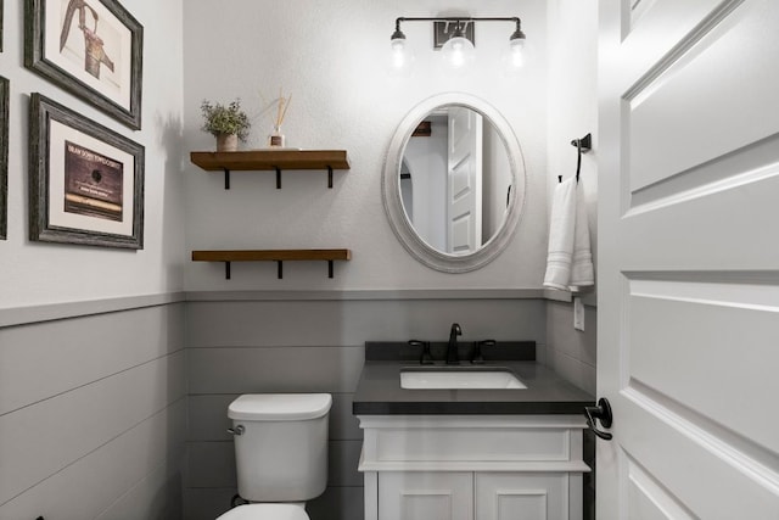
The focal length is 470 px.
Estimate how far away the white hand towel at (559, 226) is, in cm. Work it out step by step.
Opposite edges: (567, 178), (556, 289)
Real span ≈ 37.2 cm
Apparent span = √((567 − 556)² + (289 − 178)²) = 112 px
Distance = focal length × real span / apparent span = 470 × 37.2 / 112 = 156.1 cm
